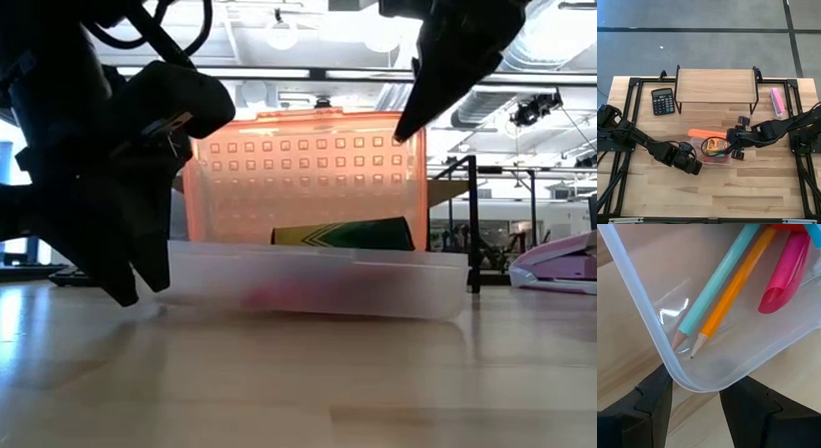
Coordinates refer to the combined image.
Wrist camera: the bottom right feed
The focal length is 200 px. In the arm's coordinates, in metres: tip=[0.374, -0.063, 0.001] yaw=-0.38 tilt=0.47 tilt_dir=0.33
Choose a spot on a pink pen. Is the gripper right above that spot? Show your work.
Pink pen: at (784, 274)
Going straight down, the gripper lands at: (689, 368)
Gap right in the image ≈ 0.045 m
Gap up in the image ≈ 0.054 m
Image right, in the arm's axes = (cos(yaw), sin(yaw)) = (cos(-0.38), sin(-0.38)) = (0.929, -0.371)
Image up, in the arm's axes = (-sin(yaw), cos(yaw)) = (0.371, 0.929)
Move = gap right · image right + gap up · image up = 0.045 · (0.929, -0.371) + 0.054 · (0.371, 0.929) = (0.062, 0.033) m
Target = tip + move = (0.374, -0.063) + (0.062, 0.033) = (0.436, -0.030) m
Length of the move = √(0.062² + 0.033²) = 0.070 m
Lined up (within 0.02 m)? 0.070 ≥ 0.02, so no
